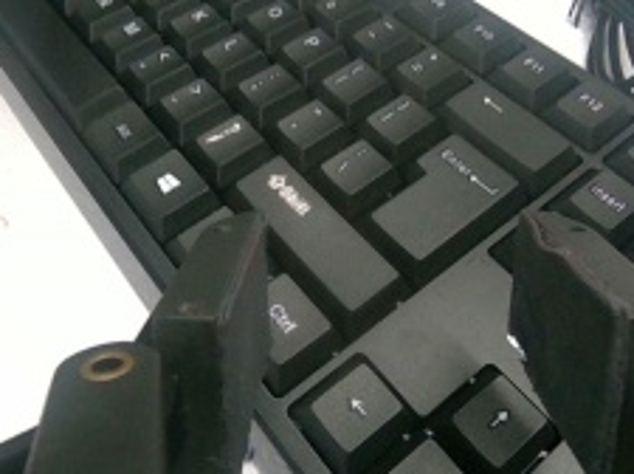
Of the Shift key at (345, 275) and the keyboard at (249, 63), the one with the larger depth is the keyboard.
